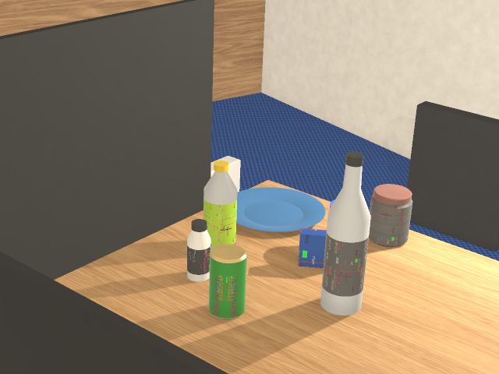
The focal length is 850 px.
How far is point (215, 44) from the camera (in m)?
5.421
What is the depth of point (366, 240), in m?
1.497
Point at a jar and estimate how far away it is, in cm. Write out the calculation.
Pixel: (390, 215)
Endpoints: (386, 246), (393, 184)
Size in the image = √((393 - 386)² + (246 - 184)²) = 62 px
True size ≈ 13.5 cm
Depth = focal length × true size / size in the image = 850 × 13.5 / 62 = 185.1 cm
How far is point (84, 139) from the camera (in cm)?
185.1
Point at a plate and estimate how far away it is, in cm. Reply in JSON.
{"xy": [277, 209], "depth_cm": 193.2}
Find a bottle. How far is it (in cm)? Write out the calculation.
Pixel: (198, 251)
Endpoints: (198, 219), (198, 280)
Size in the image = 280 - 219 = 61 px
True size ≈ 12.2 cm
Depth = focal length × true size / size in the image = 850 × 12.2 / 61 = 170.0 cm
